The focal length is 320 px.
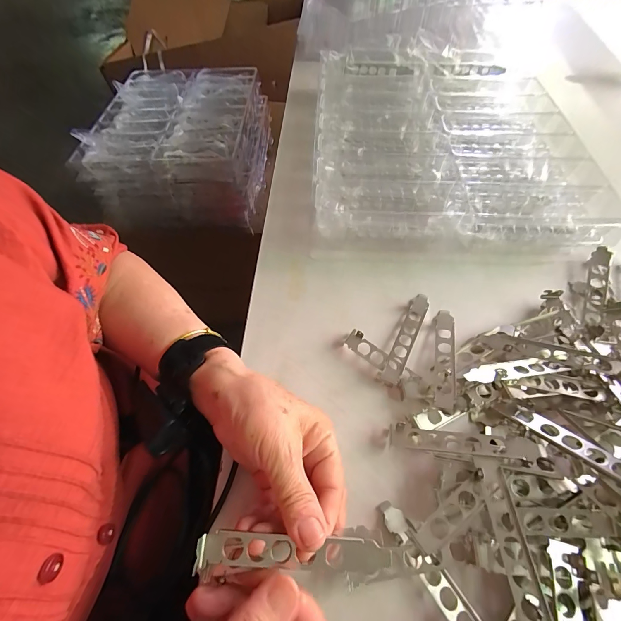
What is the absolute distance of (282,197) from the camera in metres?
0.469

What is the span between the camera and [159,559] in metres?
0.268

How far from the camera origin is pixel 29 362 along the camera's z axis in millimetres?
181

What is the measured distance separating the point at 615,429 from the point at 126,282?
0.460m

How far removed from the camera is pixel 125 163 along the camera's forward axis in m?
0.633

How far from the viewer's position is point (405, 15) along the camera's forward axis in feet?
1.981

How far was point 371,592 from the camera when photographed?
0.767 ft

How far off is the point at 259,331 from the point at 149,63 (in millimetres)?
1473

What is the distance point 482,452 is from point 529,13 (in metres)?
0.829

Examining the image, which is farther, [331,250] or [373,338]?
[331,250]

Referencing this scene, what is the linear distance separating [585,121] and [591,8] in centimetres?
35.0

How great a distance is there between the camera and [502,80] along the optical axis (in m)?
0.510

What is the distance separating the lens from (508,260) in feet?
1.280

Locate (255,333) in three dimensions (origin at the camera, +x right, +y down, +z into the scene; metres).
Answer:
(-0.061, 0.026, 0.352)

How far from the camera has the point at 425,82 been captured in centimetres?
49.7

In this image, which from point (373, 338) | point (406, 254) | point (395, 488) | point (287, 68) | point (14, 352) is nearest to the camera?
point (14, 352)

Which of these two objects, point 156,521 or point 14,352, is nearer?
point 14,352

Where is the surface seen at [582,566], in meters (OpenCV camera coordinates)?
(0.185, 0.174, 0.216)

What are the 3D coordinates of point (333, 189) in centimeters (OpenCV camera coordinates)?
(3.0, -15.5, 40.9)

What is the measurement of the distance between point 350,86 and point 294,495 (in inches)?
23.53

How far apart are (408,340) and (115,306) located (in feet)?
0.961

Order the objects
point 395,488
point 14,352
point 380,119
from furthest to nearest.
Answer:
1. point 380,119
2. point 395,488
3. point 14,352
